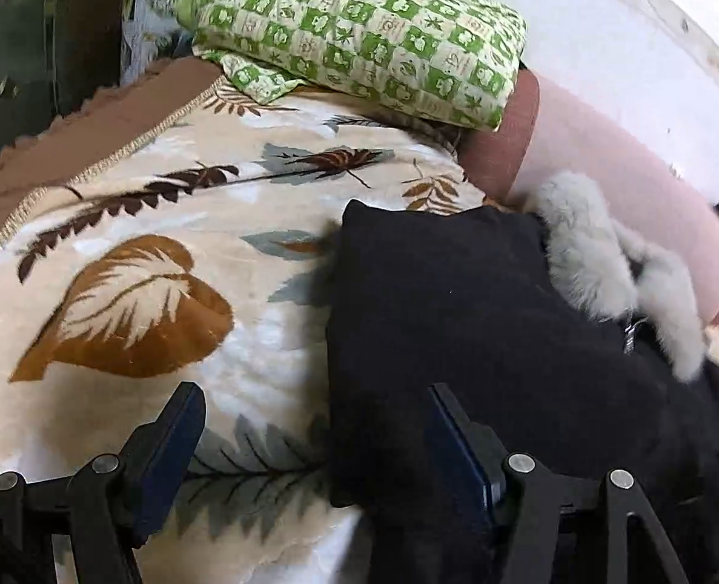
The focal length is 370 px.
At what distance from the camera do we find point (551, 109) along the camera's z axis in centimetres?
51.0

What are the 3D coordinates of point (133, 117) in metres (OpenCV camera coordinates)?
(-0.274, -0.221, 0.363)

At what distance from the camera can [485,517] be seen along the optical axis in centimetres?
6.8

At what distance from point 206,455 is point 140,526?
120 mm

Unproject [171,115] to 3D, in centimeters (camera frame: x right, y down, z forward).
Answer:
(-23.4, -22.8, 39.2)

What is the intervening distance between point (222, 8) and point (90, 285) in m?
0.464

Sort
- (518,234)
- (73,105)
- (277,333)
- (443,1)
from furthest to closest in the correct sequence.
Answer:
(73,105) → (443,1) → (518,234) → (277,333)

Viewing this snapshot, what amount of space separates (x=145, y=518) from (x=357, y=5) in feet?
1.778

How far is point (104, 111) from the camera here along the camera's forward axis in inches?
13.74

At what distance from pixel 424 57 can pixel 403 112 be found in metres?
0.111

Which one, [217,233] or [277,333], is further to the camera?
[217,233]

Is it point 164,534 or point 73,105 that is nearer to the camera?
point 164,534

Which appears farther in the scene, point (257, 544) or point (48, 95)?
point (48, 95)

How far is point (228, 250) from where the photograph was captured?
0.267 metres

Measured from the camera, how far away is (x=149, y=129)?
1.186 feet

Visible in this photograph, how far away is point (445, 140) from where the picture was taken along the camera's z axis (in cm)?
56.2

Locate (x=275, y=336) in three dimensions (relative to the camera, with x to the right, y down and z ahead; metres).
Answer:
(-0.052, 0.028, 0.230)

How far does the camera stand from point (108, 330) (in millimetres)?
176

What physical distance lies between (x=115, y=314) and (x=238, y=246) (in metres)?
0.116

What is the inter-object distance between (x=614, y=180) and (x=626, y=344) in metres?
0.302

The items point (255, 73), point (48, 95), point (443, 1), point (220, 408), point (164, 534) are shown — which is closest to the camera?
point (164, 534)

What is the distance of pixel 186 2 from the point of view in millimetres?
432

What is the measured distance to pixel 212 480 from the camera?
15.9 centimetres
